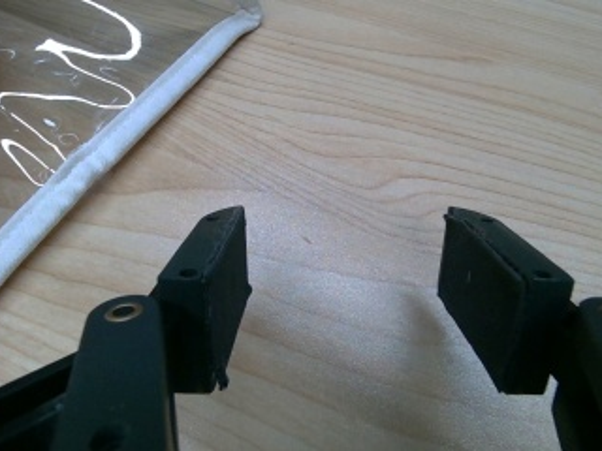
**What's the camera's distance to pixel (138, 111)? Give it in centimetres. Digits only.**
14.5

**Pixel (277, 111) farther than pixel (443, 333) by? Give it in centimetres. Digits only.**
4.3

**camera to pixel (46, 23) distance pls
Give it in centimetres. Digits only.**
18.3

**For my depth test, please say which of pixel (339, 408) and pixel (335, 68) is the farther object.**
pixel (335, 68)

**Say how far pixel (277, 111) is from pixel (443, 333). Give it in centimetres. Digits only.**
9.6

